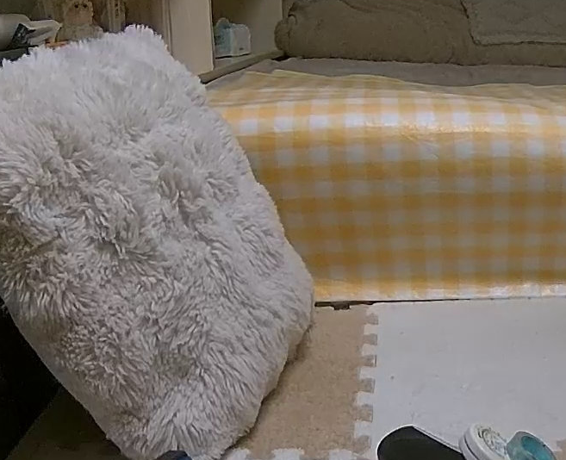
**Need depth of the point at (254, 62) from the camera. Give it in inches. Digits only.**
60.4

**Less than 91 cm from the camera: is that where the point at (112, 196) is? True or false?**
True

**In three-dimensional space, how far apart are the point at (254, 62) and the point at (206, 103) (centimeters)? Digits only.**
90.9

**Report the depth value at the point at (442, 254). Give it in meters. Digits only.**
0.754

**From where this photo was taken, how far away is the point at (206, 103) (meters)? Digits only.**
0.668

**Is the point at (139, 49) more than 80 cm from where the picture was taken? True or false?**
False

